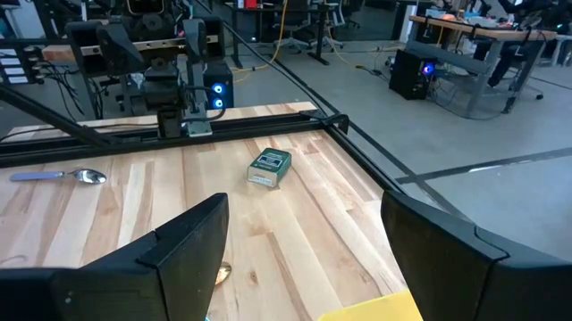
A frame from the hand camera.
(1) How far should I advance the hand so its fingertips are level with the small green box at [270, 168]? I need it in cm.
Solution: 39.9 cm in the pointing direction.
(2) Should the hand be moved left or right to match up with the small green box at [270, 168]?
Solution: Left!
